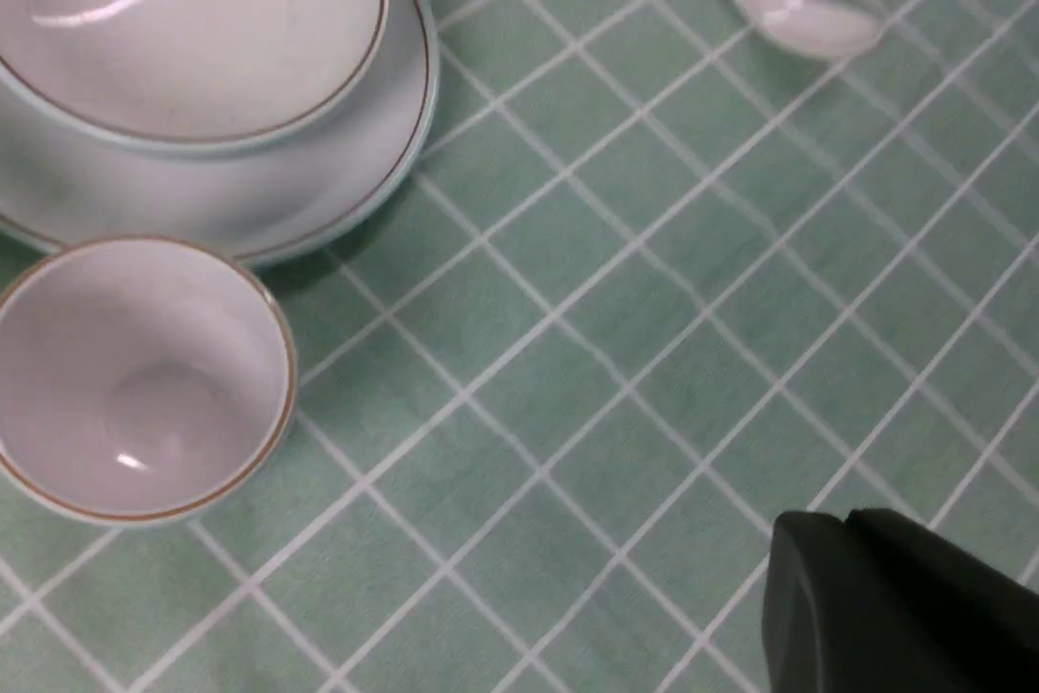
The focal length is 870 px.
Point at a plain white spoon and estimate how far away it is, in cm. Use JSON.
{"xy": [821, 30], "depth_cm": 37.8}
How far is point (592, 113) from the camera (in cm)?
35.6
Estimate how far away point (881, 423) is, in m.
0.341
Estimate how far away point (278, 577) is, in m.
0.274
